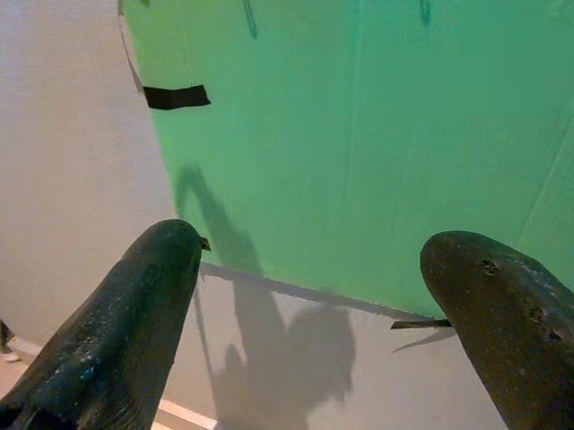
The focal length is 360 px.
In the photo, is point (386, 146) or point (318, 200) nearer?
point (386, 146)

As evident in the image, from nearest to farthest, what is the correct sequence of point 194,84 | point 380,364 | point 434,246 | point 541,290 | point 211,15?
1. point 541,290
2. point 434,246
3. point 211,15
4. point 194,84
5. point 380,364

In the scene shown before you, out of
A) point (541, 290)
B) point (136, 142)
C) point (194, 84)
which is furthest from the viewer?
point (136, 142)

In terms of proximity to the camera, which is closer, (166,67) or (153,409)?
(153,409)

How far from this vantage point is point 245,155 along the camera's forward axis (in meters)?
0.290

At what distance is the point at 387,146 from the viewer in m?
0.244

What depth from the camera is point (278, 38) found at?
0.753ft

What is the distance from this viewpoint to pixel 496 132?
21.6cm

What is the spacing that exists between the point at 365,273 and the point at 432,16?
202mm

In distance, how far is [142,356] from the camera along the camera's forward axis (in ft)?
0.208

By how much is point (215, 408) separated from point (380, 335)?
1.353ft

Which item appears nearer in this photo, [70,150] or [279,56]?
[279,56]

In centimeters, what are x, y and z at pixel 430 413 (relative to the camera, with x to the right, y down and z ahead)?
(16.5, 22.9, 40.8)

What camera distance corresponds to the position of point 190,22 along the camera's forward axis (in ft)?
0.798

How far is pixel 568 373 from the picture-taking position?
5.7cm

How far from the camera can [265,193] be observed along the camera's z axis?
305mm

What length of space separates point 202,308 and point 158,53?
30.7 centimetres

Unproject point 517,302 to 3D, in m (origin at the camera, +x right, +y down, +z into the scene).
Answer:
(0.043, 0.017, 0.066)

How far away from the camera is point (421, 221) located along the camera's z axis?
10.53 inches

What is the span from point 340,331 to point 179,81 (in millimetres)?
287

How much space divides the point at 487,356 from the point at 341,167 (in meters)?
0.200

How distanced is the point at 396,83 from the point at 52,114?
0.325 metres

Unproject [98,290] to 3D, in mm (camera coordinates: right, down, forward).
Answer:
(-35, 15, 67)
